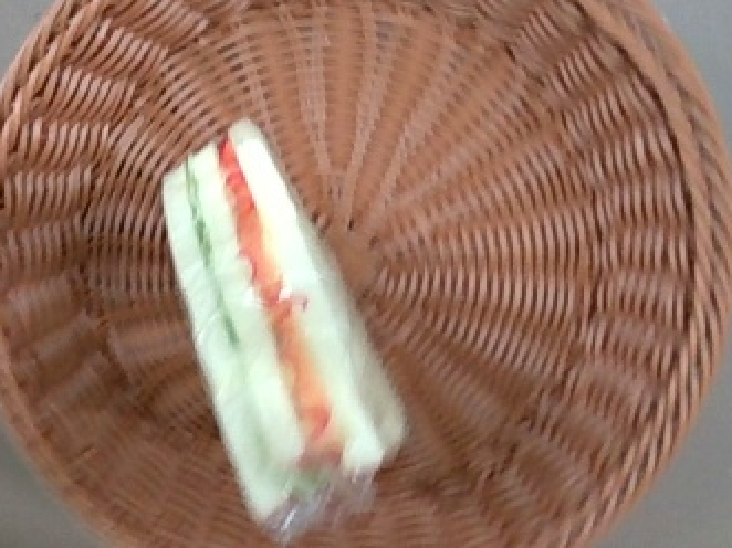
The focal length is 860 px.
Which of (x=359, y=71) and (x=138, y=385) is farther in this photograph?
(x=138, y=385)

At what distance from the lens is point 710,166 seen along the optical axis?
32.2 centimetres

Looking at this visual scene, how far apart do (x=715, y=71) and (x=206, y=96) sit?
209mm

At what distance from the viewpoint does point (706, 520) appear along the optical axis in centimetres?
41.5

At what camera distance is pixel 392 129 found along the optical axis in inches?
14.04

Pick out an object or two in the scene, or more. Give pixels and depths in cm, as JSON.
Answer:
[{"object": "sandwich", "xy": [277, 323], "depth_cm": 28.8}, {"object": "basket", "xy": [523, 211], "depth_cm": 36.2}]

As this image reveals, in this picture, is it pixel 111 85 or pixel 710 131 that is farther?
pixel 111 85

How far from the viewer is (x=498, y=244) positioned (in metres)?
0.36

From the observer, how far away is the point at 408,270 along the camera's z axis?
367 mm

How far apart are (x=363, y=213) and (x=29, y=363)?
0.15 m

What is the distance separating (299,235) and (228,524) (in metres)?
0.15

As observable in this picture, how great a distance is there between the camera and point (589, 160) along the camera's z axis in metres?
0.36

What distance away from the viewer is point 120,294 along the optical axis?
0.37 m

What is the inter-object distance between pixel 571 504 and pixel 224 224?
0.589 feet

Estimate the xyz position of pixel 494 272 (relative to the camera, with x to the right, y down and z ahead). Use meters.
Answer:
(0.052, 0.000, 0.366)

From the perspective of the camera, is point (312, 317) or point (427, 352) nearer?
point (312, 317)

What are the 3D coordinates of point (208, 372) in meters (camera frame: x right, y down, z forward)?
(-0.055, 0.034, 0.293)

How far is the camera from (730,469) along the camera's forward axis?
1.345ft
